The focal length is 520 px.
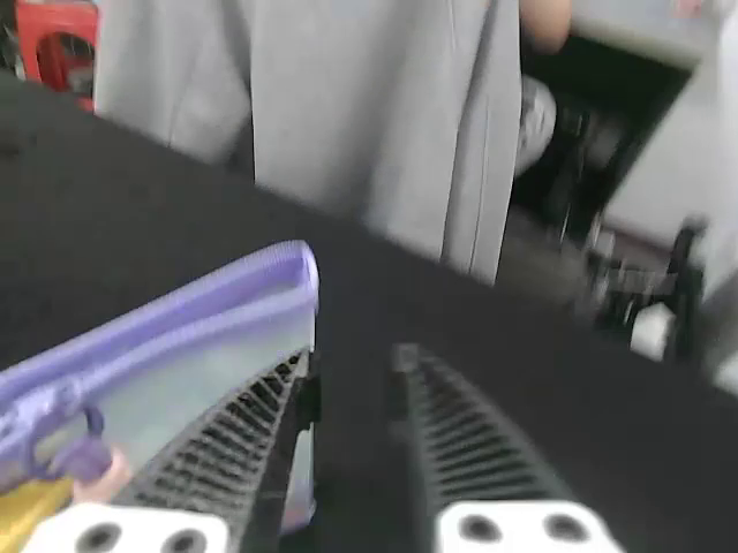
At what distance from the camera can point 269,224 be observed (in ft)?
1.633

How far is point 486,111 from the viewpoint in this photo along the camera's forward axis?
50.3cm

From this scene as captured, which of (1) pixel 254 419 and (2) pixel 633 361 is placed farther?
(2) pixel 633 361

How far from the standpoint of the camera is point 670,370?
0.442m

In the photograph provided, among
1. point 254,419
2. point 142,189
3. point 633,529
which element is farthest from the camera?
point 142,189

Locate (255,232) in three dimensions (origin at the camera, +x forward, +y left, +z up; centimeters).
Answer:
(48.8, 9.9, 3.8)

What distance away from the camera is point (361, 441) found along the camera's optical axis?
36.3 cm

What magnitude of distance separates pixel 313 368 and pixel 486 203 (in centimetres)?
46.8

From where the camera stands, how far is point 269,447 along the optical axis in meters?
0.095

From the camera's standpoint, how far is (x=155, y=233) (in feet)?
1.534

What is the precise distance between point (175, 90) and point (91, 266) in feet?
0.805

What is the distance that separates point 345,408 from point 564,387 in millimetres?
177

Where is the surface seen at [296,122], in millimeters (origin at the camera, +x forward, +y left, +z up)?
(548, 68, 158)

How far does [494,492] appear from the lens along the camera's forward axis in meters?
0.085

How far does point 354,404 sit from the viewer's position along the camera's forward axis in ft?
1.249

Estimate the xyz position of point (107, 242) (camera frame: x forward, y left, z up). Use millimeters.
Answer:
(452, 219, 26)

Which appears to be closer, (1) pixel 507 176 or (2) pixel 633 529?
(2) pixel 633 529

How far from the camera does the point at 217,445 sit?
95 millimetres

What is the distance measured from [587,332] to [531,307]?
5.1 cm

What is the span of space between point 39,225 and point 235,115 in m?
0.233

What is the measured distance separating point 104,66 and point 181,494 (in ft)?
1.949

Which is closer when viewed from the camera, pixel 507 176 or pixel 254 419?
pixel 254 419

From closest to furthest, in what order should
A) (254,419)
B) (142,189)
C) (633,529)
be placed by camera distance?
(254,419) → (633,529) → (142,189)
